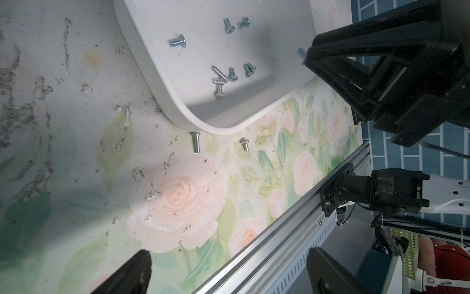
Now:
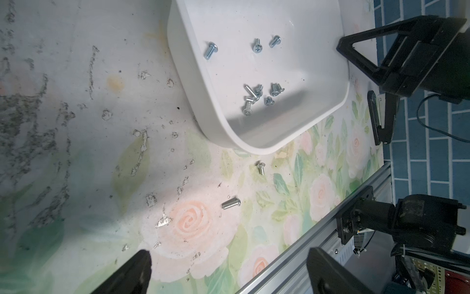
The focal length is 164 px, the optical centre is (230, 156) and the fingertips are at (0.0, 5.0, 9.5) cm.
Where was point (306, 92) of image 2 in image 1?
[278, 74]
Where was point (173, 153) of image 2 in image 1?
[157, 129]
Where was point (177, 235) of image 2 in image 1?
[167, 208]
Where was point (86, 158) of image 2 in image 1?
[68, 132]
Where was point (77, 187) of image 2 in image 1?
[61, 161]
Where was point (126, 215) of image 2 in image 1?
[113, 189]
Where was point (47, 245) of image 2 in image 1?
[35, 218]
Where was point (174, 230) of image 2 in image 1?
[163, 203]
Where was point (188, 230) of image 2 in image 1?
[177, 204]
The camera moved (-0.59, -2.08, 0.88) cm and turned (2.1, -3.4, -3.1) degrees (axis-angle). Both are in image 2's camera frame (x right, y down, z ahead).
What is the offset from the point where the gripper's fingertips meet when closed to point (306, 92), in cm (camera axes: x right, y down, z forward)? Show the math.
Match in image 1: (278, 74)
Lens distortion: small, but non-square pixels can throw off triangulation
Estimated depth ≈ 27.7 cm
Right of the camera ≈ 12.9 cm
Down from the camera ≈ -10.0 cm
From the fingertips = (right, down, depth) - fingertips = (12.9, -10.0, 27.7) - (0.0, 5.0, 9.5) = (12.9, -15.0, 18.2) cm
Between the fingers? no
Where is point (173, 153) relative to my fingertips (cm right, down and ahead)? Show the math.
Match in image 1: (157, 129)
Lens distortion: small, but non-square pixels can throw off triangulation
Estimated depth ≈ 16.7 cm
Right of the camera = (x - centre x) · depth / focal length = (173 - 230) · 16.7 / 164 = -5.8 cm
Down from the camera = (y - centre y) · depth / focal length = (153 - 156) · 16.7 / 164 = -0.3 cm
From the fingertips = (right, down, depth) - fingertips = (-5.8, -0.3, 16.7) - (0.0, 5.0, 9.5) = (-5.8, -5.3, 7.2) cm
Between the fingers? no
